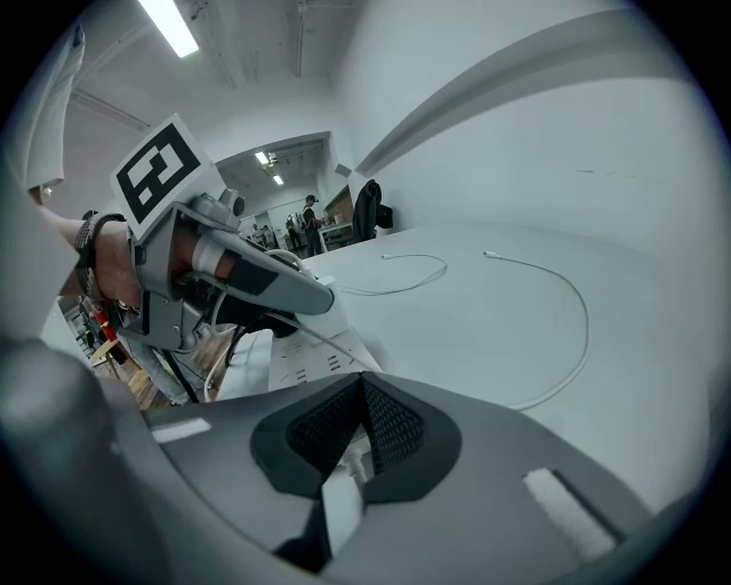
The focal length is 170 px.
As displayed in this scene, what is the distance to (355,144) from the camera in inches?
70.03

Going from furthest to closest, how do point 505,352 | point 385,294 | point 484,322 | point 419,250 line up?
1. point 419,250
2. point 385,294
3. point 484,322
4. point 505,352

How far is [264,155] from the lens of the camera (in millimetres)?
2976

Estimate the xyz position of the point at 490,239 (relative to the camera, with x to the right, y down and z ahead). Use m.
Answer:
(0.381, -0.152, 0.452)

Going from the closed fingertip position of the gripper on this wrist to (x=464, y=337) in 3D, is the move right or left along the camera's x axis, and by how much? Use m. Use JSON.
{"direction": "right", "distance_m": 0.109}

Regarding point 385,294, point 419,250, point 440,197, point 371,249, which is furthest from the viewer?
point 440,197

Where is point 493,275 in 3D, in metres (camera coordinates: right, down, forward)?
(0.219, -0.022, 0.257)

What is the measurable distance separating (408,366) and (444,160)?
51.58 inches

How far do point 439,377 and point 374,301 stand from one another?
0.162 meters

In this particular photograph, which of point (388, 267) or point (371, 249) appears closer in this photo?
point (388, 267)

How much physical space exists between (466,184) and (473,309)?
1.045 m

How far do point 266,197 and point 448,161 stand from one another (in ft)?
17.340

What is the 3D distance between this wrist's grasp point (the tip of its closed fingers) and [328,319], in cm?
6.3

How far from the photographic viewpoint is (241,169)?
325.0 centimetres

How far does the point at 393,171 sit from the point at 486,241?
5.054ft

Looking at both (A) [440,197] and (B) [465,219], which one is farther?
(A) [440,197]

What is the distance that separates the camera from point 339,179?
3.189m

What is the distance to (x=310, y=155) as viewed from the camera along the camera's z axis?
404.9 centimetres

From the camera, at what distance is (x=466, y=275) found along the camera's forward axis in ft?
0.921

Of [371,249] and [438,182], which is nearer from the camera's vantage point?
[371,249]

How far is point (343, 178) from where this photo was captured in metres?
3.019

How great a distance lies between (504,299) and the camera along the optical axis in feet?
0.642

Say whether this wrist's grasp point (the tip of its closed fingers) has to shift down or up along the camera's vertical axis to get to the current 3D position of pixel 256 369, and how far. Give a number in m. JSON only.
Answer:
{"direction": "down", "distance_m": 0.046}

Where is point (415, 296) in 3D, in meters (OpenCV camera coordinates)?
(0.074, 0.012, 0.259)

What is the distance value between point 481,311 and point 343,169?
272.8 cm

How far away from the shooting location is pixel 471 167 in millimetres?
782

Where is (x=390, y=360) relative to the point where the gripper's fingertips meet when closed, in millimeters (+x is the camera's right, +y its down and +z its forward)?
(30, 17, 54)
